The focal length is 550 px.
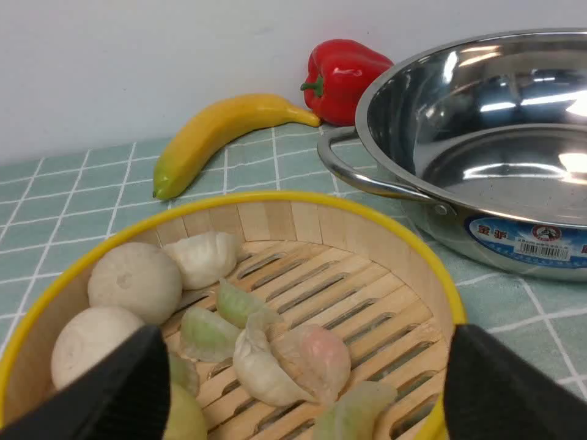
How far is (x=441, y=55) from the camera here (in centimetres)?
44.3

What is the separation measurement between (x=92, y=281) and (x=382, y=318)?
0.156m

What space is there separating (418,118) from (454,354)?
13.63 inches

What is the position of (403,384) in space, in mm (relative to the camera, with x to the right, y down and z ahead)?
(52, 78, 259)

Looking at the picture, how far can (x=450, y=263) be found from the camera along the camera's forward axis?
1.164ft

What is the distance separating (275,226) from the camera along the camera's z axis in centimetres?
35.1

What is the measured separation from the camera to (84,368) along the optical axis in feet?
0.808

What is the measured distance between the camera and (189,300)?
320 mm

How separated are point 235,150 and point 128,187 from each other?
0.102 meters

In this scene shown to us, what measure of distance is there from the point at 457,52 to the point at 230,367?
314 mm

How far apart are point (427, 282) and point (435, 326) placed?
0.076 feet

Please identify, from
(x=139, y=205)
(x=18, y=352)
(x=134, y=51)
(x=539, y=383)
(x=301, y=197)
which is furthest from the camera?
(x=134, y=51)

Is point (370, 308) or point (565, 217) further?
point (370, 308)

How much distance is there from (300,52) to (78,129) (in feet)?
0.761

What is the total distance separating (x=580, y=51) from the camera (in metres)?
0.437

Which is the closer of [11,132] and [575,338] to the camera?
[575,338]

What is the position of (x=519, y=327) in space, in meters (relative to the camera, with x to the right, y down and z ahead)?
(0.126, 0.060, 0.307)

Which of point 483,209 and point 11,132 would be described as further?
point 11,132

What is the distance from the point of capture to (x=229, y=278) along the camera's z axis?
1.098 ft

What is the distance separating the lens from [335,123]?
1.704ft

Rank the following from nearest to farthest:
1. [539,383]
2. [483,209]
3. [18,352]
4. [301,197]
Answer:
1. [539,383]
2. [18,352]
3. [483,209]
4. [301,197]

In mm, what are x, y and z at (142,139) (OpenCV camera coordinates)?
(-153, -82, 564)

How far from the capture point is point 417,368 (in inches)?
10.45
